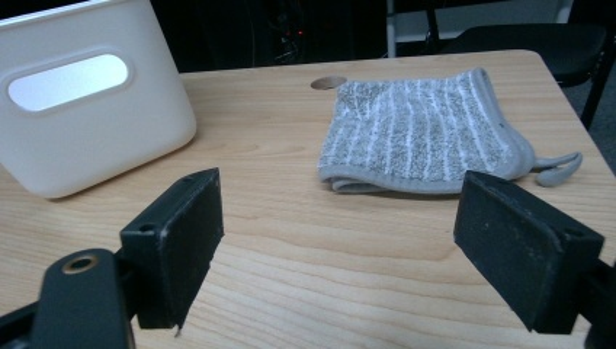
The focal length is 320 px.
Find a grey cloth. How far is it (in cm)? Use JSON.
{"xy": [420, 130], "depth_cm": 23.9}
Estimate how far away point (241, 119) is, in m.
0.379
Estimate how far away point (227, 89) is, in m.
0.485
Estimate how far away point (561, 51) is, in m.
0.773
